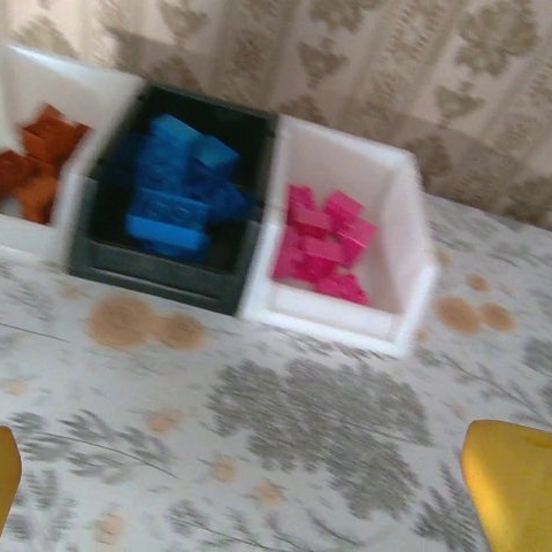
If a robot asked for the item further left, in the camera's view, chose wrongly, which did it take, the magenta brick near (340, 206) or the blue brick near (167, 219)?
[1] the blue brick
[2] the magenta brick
[2] the magenta brick
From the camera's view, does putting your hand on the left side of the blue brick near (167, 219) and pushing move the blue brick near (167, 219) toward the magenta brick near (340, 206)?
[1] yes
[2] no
[1] yes
